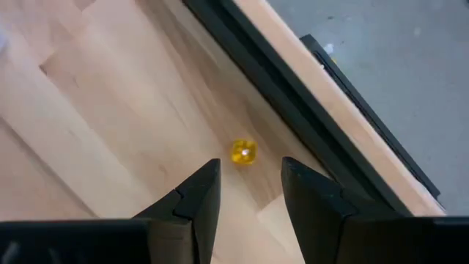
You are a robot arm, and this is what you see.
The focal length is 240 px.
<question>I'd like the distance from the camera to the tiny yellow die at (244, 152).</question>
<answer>14.7 centimetres</answer>
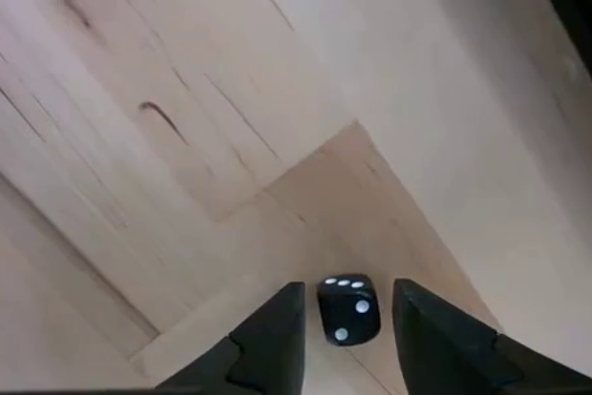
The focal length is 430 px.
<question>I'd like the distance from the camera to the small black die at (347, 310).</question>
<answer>10.0 centimetres</answer>
